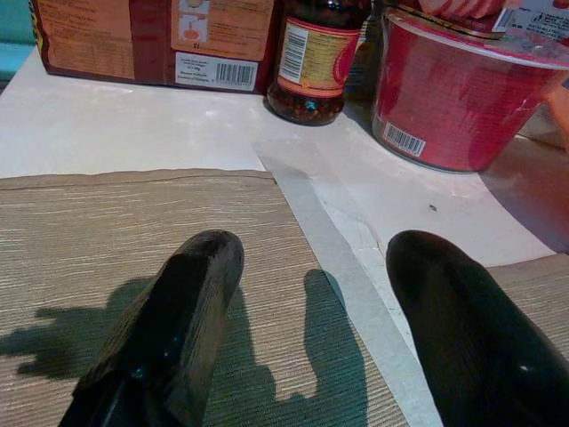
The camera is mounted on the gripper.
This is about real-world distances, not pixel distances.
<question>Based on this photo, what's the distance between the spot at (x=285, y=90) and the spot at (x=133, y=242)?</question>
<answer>about 16.8 cm</answer>
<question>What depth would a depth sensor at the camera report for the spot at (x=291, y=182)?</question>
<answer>about 21.6 cm</answer>
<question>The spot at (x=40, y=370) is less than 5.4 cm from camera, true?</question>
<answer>no</answer>
